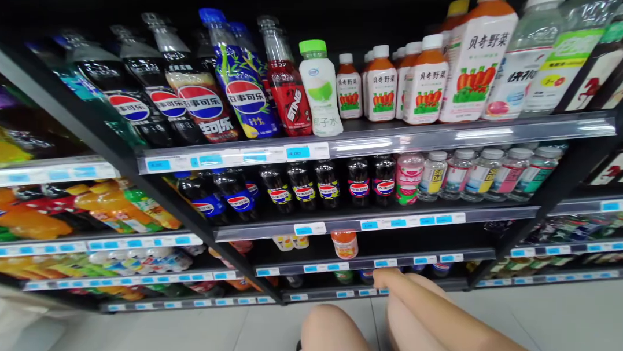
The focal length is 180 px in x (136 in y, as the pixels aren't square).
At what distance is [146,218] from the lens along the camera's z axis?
1.896 feet

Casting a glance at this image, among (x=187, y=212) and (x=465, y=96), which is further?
(x=187, y=212)

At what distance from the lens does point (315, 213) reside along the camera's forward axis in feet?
1.823

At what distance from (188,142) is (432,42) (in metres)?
0.493

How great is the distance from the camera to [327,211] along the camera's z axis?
21.58 inches

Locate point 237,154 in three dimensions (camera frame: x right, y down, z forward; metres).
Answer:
(-0.131, -0.051, 0.356)

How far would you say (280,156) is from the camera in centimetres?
34.3

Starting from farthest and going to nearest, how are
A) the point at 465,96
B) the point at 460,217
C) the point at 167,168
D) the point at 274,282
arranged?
the point at 274,282
the point at 460,217
the point at 167,168
the point at 465,96

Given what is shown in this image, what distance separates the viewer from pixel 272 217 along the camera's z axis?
0.569 meters

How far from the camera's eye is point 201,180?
19.86 inches

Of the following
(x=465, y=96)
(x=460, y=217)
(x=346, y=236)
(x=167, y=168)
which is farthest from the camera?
(x=346, y=236)

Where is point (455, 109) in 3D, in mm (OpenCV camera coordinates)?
(262, -160, 292)

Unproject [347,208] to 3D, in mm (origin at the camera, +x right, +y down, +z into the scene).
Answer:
(106, 128, 531)

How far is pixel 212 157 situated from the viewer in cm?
36.8

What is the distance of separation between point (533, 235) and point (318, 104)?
0.886 m

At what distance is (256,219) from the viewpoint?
1.880 ft

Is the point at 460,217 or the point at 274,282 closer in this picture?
the point at 460,217

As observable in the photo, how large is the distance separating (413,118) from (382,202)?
11.76 inches

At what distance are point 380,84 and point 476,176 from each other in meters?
0.377

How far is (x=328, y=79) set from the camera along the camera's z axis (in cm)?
28.2

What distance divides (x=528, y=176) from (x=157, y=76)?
802mm

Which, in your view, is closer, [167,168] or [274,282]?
[167,168]

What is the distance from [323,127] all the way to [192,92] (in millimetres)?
216
